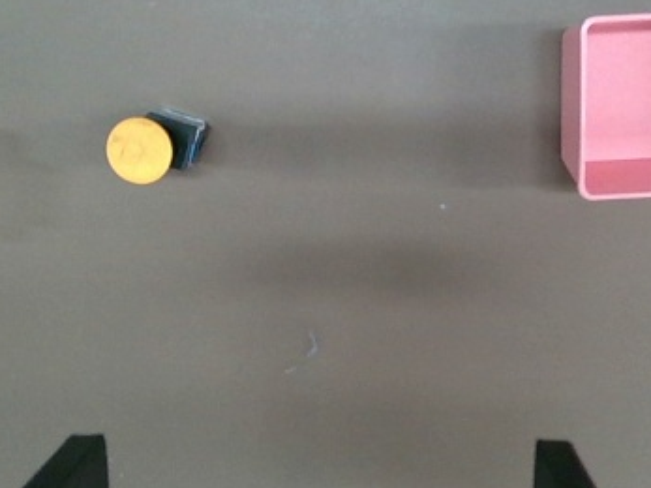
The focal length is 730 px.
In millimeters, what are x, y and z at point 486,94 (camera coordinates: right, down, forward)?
(110, -101, 482)

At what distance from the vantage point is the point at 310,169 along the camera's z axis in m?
0.504

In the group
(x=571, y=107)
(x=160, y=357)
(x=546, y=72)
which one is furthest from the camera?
(x=160, y=357)

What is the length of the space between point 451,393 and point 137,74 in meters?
0.323

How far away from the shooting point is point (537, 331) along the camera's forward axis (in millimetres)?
533

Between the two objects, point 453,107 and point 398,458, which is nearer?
point 453,107

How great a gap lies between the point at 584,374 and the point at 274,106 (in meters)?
0.303

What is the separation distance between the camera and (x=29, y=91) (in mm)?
497

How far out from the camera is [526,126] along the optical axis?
48.7cm

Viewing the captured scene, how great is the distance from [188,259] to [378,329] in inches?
5.75

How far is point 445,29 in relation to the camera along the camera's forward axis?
0.470m

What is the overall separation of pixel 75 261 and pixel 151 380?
0.343 feet

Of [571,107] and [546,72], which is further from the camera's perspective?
[546,72]

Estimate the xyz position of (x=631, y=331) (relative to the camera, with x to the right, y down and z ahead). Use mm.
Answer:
(227, 65, 530)

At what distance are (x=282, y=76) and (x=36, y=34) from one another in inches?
6.48

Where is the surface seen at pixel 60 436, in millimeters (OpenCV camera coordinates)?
(-201, 146, 580)

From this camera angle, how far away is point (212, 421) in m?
0.569

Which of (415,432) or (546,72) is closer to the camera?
(546,72)

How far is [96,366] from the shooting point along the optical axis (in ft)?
1.836

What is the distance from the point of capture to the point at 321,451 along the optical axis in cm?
57.3

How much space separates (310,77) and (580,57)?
176mm

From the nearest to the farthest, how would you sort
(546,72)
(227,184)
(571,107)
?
1. (571,107)
2. (546,72)
3. (227,184)

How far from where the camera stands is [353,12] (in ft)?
1.541
